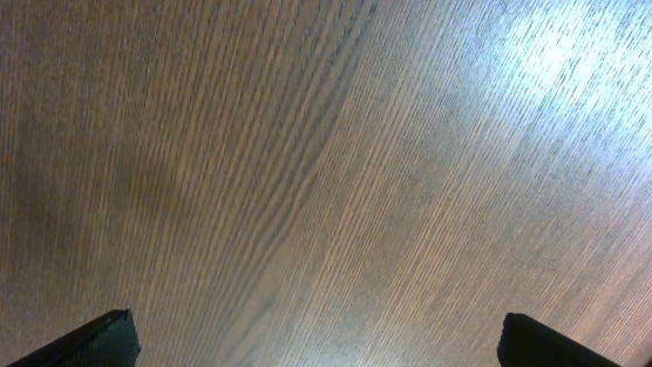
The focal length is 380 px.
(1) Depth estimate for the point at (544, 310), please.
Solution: 25.5 cm.
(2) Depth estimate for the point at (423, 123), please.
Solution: 19.0 cm.
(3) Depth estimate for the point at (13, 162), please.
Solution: 16.4 cm.
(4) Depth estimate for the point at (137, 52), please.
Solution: 15.6 cm.
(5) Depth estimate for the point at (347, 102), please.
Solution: 18.0 cm.
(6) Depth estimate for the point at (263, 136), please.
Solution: 17.9 cm.
